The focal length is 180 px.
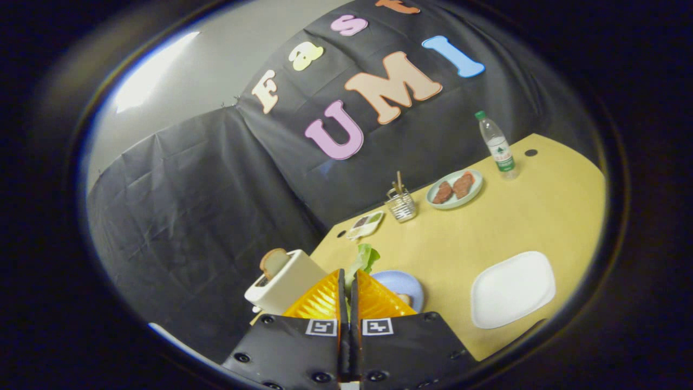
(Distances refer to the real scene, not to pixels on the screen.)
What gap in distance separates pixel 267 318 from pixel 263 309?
0.339 meters

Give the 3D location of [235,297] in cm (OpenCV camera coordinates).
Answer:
(-59.9, 56.6, 63.6)

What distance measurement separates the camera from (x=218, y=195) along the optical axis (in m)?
0.792

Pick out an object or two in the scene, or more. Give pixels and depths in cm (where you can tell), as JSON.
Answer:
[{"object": "small tray", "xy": [365, 224], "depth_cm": 73.2}, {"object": "pale green plate", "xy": [454, 188], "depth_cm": 52.3}, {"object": "white tray", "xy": [512, 289]}, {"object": "blue plate", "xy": [401, 283], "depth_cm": 32.1}, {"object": "clear water bottle", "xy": [497, 144]}, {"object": "dark cloth wall", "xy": [190, 216]}]

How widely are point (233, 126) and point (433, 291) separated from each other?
1.477m

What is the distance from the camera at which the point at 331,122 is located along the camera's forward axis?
2.818 feet

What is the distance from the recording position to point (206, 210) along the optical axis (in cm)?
71.5

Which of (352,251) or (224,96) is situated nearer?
(352,251)

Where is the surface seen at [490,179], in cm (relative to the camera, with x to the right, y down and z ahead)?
(46.9, -8.9, 46.0)

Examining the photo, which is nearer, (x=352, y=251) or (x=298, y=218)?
(x=352, y=251)

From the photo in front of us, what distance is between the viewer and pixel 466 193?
0.460 meters

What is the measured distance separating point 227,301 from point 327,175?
3.301ft

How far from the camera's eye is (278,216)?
1.008m

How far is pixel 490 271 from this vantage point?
0.698ft

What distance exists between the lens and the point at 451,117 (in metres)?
0.618

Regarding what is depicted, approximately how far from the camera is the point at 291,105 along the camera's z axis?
882 millimetres

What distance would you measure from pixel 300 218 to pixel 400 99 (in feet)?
3.188

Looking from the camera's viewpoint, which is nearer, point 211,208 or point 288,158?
point 211,208
